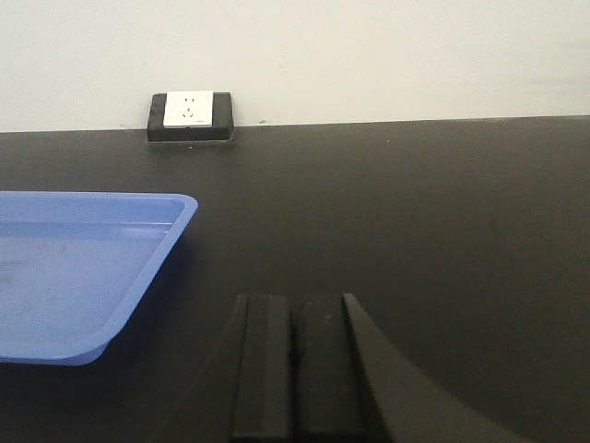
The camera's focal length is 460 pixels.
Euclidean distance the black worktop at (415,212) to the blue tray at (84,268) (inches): 14.6
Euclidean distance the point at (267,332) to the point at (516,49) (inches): 35.0
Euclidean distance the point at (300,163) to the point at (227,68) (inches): 10.6
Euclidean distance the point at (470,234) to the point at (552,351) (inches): 6.7
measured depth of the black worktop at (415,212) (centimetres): 54.9
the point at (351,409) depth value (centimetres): 7.9
